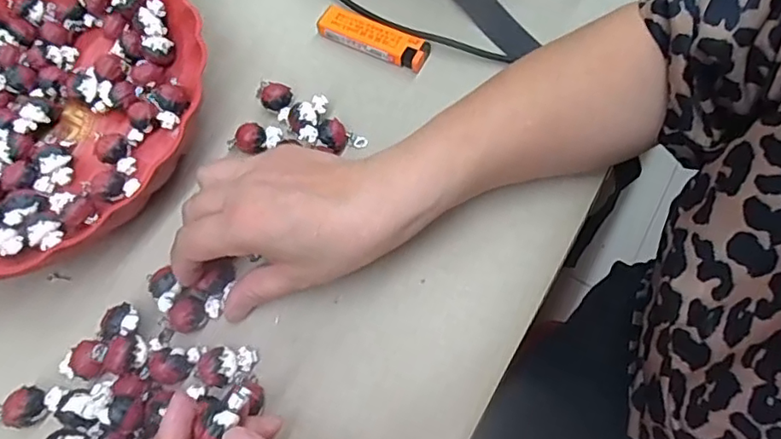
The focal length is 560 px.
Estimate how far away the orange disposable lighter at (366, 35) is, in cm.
40.0
